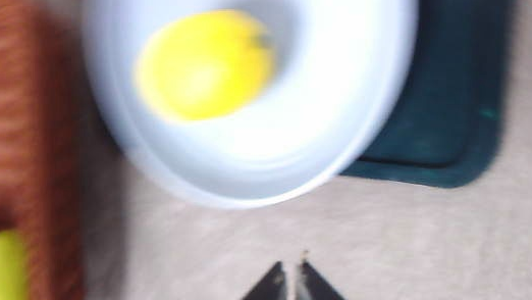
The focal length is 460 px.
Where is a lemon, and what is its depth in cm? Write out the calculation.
Position in the image: (204, 63)
Edge pixels: (186, 16), (221, 116)
Size in pixels = √((221 - 186)² + (116 - 16)²) = 106 px
Real size ≈ 5.0 cm
Distance from the camera = focal length · real size / size in pixels = 460 · 5.0 / 106 = 21.7 cm
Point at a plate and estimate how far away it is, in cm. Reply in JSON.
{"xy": [355, 63], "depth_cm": 23.3}
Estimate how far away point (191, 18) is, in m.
0.218
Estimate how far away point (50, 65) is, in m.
0.318
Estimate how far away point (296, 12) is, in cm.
24.7
